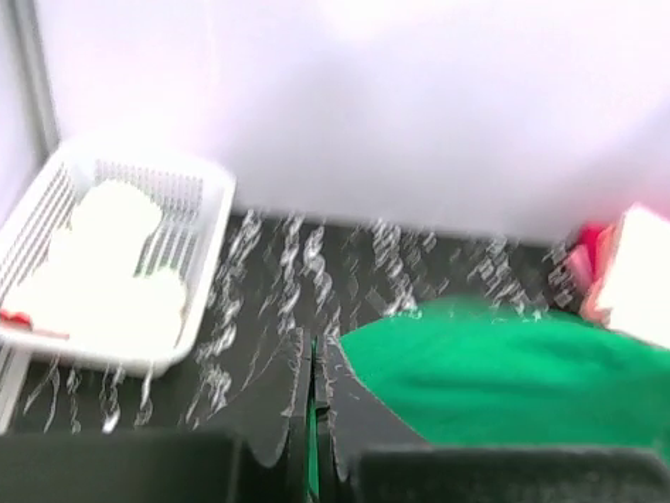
Input: Give an estimate of the distance between the spot at pixel 250,138 and the spot at pixel 527,265. [millimeters] Number only.
Output: 547
Input: How far is the spot at pixel 527,265 from me, looking through this camera, in millimeters? Number only.
Output: 1011
Input: Say which is more distant from the camera: the spot at pixel 250,138 or the spot at pixel 20,322.
Output: spot at pixel 250,138
Input: What's the camera depth reading for the spot at pixel 493,223, in millimeters? Number only.
Output: 1013
Input: need distance the spot at pixel 453,94 to the spot at pixel 20,322
[millimeters] Number only.
Output: 649
